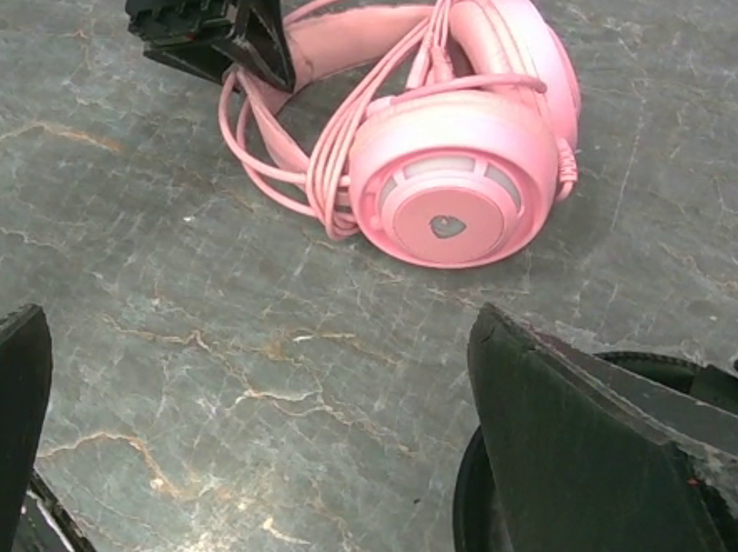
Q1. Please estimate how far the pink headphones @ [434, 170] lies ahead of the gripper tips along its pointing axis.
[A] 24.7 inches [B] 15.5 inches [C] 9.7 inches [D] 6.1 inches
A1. D

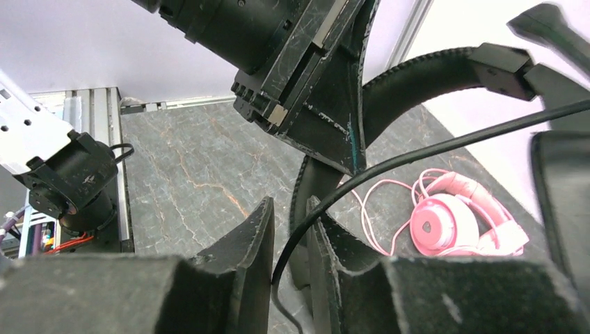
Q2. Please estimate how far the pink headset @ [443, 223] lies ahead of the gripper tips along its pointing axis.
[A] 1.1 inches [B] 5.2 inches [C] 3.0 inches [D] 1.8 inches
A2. B

